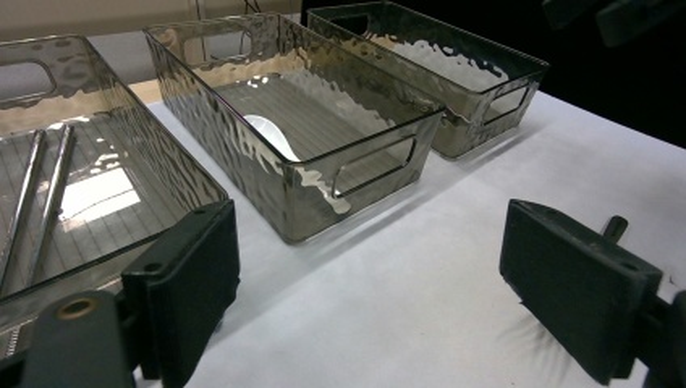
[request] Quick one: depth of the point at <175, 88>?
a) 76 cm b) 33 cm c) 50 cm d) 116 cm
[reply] b)
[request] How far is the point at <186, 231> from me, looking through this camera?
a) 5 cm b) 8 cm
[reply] b)
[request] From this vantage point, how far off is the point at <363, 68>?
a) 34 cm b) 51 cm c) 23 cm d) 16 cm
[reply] a)
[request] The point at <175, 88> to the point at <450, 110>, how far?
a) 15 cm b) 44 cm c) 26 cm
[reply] c)
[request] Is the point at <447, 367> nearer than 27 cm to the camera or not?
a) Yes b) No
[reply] a)
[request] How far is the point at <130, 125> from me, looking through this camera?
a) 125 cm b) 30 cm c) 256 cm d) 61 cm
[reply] b)
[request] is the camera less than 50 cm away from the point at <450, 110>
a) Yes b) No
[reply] a)
